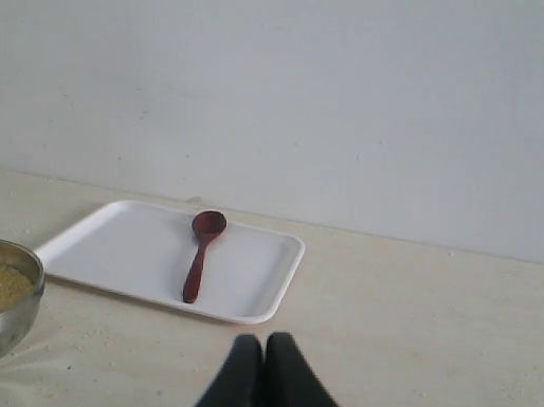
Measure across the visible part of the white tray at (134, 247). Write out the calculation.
Physical size ≈ 26.4 cm
Edge pixels: (61, 232), (288, 284)
Apparent size = √((288 − 61)² + (284 − 232)²) = 233 px
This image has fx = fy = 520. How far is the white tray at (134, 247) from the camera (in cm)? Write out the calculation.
Depth = focal length × physical size / apparent size = 520 × 26.4 / 233 = 58.9 cm
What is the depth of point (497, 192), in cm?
63.6
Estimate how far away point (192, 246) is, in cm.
61.2
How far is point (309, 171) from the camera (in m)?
0.676
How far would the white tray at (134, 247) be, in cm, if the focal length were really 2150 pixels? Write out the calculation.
Depth = focal length × physical size / apparent size = 2150 × 26.4 / 233 = 243.6 cm
